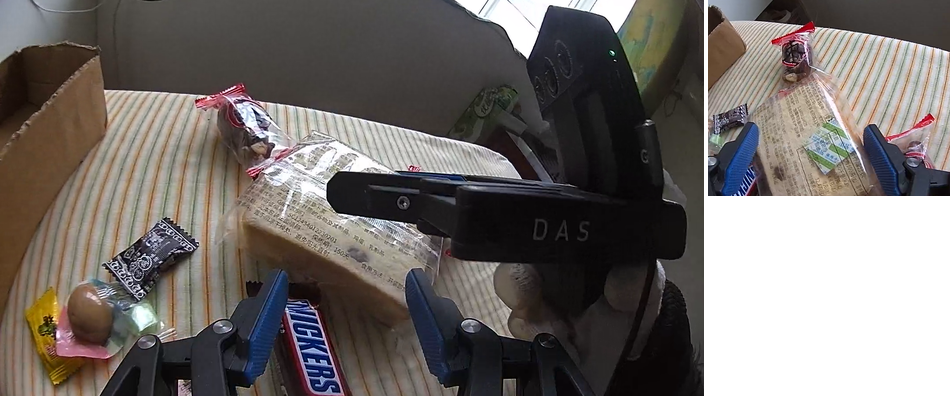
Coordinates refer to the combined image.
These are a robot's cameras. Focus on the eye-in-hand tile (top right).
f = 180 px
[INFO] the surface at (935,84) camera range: 145 millimetres
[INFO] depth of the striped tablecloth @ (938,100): 138 millimetres
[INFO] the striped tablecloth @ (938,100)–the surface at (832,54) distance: 123 millimetres
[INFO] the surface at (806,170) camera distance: 111 millimetres
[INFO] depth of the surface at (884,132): 144 millimetres
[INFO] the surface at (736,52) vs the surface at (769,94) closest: the surface at (769,94)
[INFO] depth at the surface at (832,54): 197 millimetres
